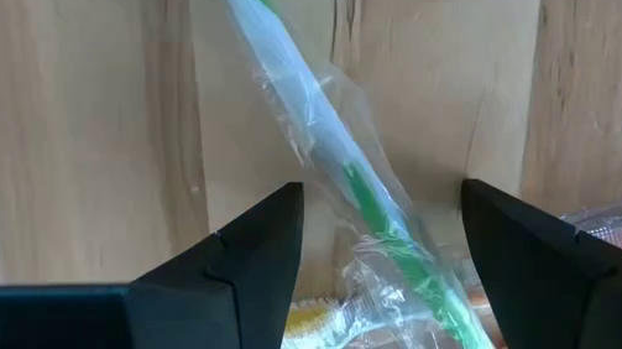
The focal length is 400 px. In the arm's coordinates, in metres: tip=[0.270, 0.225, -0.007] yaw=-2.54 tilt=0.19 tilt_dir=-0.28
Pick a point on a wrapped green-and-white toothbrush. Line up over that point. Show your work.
Wrapped green-and-white toothbrush: pixel (307, 126)
Spot straight below the gripper: (390, 194)
Offset right in the picture ≈ -0.023 m
Offset up in the picture ≈ 0.018 m
Picture right, in the arm's axes = (cos(yaw), sin(yaw)) = (cos(-2.54), sin(-2.54)) = (-0.824, -0.566)
Picture up, in the arm's axes = (-sin(yaw), cos(yaw)) = (0.566, -0.824)
Move = offset right * picture right + offset up * picture up = -0.023 * (-0.824, -0.566) + 0.018 * (0.566, -0.824) = (0.029, -0.002) m
Target = tip + move = (0.270, 0.225) + (0.029, -0.002) = (0.299, 0.223) m
Distance to move = sqrt(0.029^2 + (-0.002)^2) = 0.029 m
Lined up before the move (within 0.02 m)? 0.029 >= 0.02, so no
